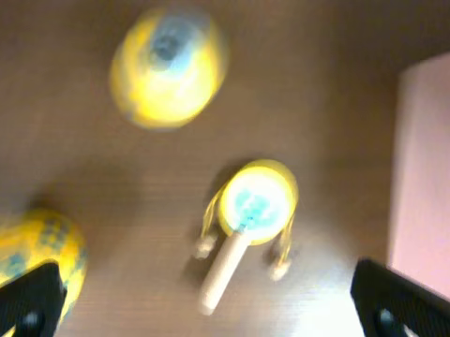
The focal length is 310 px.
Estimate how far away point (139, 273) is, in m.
0.21
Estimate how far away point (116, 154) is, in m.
0.20
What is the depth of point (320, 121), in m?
0.22
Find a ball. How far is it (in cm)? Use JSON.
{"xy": [169, 61], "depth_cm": 14.8}
